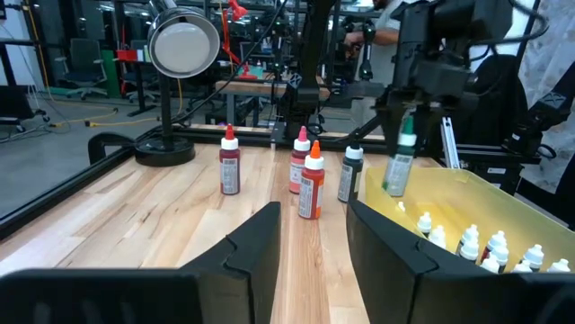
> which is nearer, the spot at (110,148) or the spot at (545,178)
The spot at (110,148)
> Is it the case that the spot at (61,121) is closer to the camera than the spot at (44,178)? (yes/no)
No
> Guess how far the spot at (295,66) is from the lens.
68 cm
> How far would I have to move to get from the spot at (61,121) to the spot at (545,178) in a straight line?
441 cm
